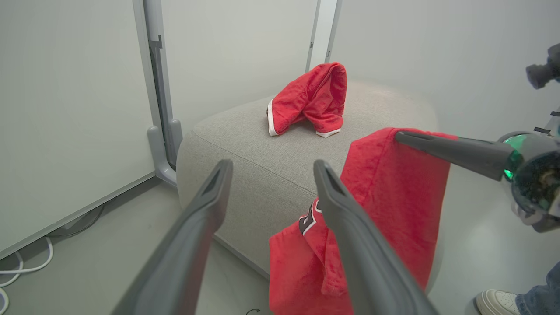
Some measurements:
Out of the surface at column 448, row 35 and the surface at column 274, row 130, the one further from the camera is the surface at column 448, row 35.
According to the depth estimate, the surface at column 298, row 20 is 118.2 cm from the camera.
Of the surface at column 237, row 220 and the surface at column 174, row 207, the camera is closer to the surface at column 237, row 220.
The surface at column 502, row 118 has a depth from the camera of 104.1 cm.
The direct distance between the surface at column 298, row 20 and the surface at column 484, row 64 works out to 97.3 cm.
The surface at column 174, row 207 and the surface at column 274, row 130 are 50.0 cm apart.
